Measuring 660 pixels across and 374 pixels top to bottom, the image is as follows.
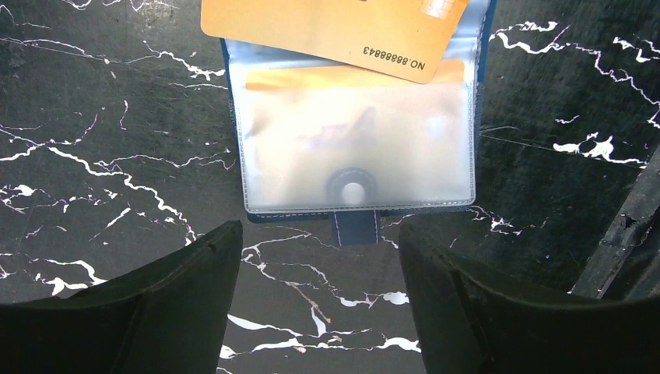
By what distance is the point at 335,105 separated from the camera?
13.0cm

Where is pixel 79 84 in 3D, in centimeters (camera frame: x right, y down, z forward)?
(-10.3, -4.5, 14.0)

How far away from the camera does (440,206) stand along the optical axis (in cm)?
14.5

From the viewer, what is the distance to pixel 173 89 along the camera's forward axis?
141 mm

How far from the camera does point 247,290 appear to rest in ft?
0.598

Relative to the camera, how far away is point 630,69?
13.4cm

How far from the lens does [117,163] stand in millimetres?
154

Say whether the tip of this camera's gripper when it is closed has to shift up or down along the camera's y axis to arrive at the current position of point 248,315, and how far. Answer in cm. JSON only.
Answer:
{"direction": "down", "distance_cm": 5.3}

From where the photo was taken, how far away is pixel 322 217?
15.4cm

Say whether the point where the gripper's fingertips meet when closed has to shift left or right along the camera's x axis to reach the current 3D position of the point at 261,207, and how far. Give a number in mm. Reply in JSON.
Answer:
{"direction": "left", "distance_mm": 24}

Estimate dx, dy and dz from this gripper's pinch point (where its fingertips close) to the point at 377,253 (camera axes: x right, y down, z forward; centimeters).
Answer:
(2.9, 1.4, 2.2)

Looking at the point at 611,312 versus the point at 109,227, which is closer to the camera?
the point at 611,312

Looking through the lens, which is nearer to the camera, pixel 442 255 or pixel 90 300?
pixel 90 300

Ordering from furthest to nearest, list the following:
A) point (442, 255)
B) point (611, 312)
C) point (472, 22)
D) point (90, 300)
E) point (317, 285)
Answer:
point (317, 285) → point (472, 22) → point (442, 255) → point (90, 300) → point (611, 312)

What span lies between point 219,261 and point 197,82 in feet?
0.244

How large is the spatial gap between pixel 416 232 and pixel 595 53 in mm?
101

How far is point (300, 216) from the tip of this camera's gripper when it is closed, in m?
0.010

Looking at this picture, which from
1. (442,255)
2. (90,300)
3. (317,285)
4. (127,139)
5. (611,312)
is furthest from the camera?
(317,285)

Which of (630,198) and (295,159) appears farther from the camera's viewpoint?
(630,198)

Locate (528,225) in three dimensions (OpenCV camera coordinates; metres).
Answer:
(0.100, 0.017, 0.163)

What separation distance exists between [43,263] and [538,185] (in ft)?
0.832

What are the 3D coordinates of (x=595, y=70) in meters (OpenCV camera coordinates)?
(0.110, -0.048, 0.134)

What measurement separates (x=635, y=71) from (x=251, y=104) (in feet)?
0.509

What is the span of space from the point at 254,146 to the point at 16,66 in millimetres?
105

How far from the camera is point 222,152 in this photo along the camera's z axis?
151 mm

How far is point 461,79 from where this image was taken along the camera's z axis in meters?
0.128

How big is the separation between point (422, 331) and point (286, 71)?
105 millimetres
